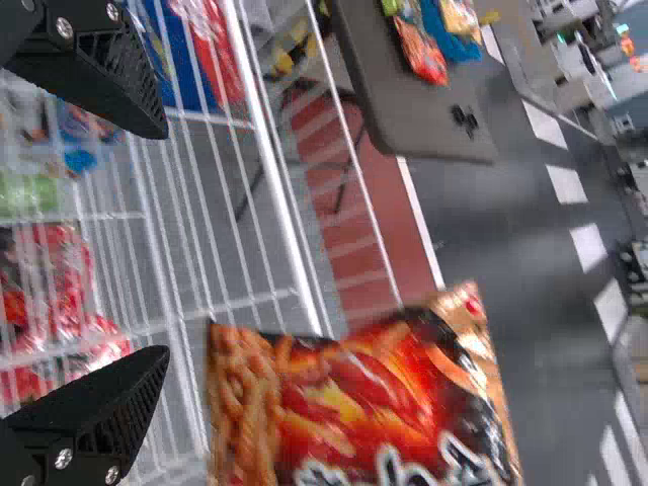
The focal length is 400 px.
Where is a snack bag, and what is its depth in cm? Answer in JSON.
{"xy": [355, 405], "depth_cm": 23.1}
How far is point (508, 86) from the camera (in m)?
4.85
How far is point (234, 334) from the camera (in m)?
0.28
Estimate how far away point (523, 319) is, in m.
3.25
